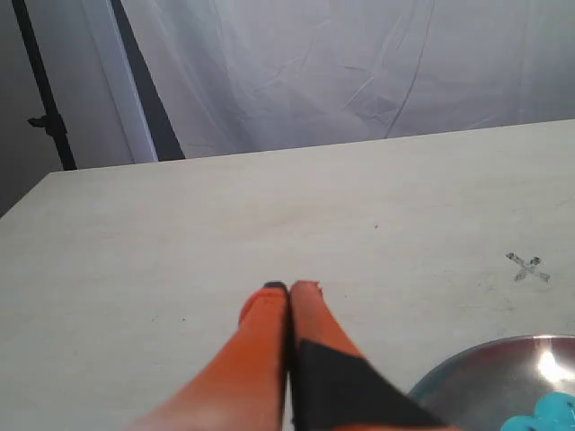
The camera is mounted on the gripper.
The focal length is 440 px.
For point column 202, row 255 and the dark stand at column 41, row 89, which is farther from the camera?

the dark stand at column 41, row 89

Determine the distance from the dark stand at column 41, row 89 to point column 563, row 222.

30.0 inches

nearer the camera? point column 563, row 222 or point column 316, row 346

point column 316, row 346

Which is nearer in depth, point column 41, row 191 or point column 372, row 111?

point column 41, row 191

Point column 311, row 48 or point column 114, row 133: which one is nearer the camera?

point column 311, row 48

